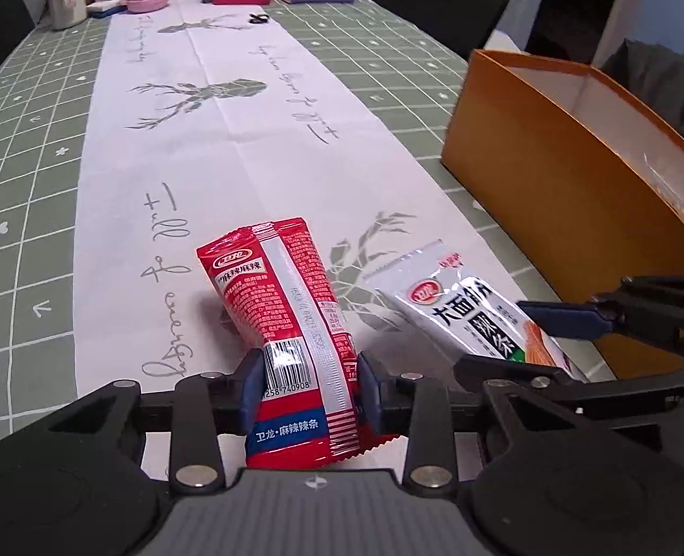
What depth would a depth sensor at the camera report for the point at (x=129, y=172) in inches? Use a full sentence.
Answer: The z-distance from the camera to the point at (x=129, y=172) is 11.4 inches.
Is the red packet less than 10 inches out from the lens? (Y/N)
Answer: Y
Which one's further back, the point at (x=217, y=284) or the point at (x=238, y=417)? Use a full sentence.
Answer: Of the point at (x=217, y=284) and the point at (x=238, y=417), the one farther from the camera is the point at (x=217, y=284).
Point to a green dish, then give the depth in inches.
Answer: There isn't a green dish in this view.
